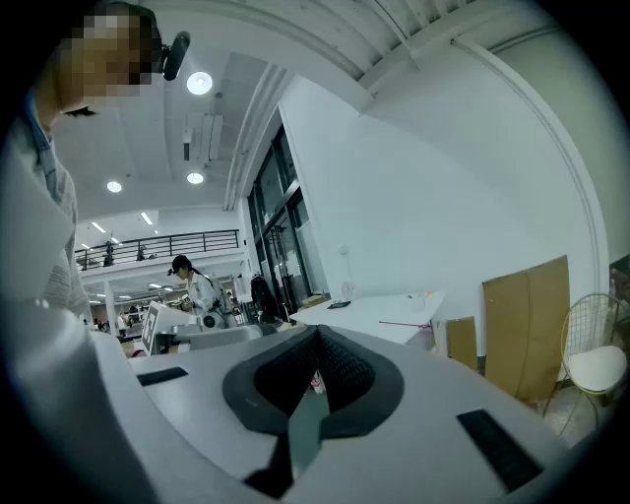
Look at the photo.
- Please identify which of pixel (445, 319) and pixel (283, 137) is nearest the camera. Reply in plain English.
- Pixel (445, 319), by the look of it.
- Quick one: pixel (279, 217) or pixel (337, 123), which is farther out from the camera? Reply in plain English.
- Farther: pixel (279, 217)
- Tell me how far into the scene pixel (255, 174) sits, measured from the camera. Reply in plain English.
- Looks like 4.3 meters.
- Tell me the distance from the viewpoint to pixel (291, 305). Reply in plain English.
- The camera is 3.3 meters from pixel (291, 305).
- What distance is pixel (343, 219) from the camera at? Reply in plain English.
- It's 1.5 meters away.
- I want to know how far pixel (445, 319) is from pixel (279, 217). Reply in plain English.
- That's roughly 3.3 meters.
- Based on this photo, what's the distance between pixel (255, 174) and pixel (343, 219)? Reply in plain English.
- 4.3 meters
